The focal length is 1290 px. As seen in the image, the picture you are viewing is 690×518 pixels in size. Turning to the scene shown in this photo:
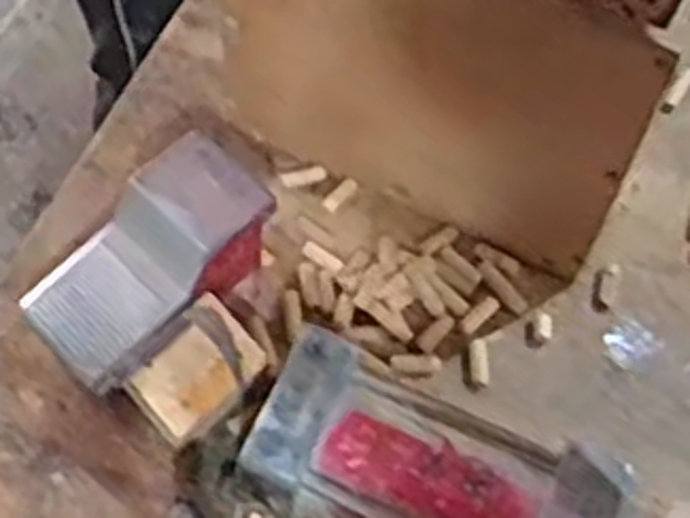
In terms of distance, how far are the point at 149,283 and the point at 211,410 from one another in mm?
85

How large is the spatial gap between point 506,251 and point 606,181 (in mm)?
121

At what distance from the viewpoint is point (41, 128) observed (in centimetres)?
187.8

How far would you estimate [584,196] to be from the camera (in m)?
0.780

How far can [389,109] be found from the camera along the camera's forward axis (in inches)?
30.87

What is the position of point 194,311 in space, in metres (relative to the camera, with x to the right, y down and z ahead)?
(-0.090, 0.031, 0.768)

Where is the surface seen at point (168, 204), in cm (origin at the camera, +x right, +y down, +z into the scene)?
(-10.7, -3.2, 78.0)

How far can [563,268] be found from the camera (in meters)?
0.869

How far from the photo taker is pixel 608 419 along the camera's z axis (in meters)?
0.832

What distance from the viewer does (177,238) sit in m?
0.777

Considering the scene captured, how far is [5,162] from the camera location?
1.845m

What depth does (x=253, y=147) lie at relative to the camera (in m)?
0.905

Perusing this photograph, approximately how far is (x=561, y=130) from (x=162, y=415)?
0.911ft

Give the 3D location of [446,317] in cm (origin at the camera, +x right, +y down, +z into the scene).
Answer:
(6.2, 3.6, 84.8)

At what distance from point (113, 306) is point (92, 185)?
144 millimetres

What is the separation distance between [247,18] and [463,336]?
24.2cm

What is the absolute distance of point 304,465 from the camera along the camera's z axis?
27.69 inches

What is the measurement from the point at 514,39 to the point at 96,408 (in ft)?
1.118
